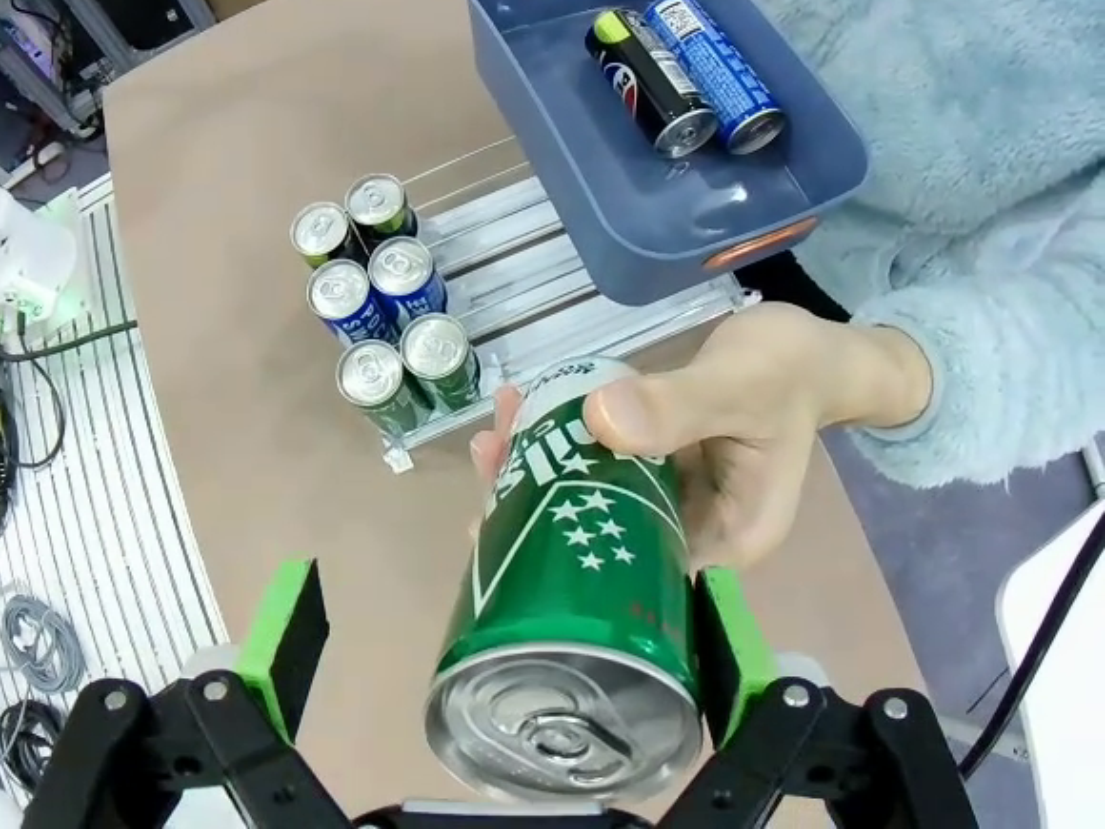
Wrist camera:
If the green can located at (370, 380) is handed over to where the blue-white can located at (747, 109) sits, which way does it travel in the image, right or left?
Right
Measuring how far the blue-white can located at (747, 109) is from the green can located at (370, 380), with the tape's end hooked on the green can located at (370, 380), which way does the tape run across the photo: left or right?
Right
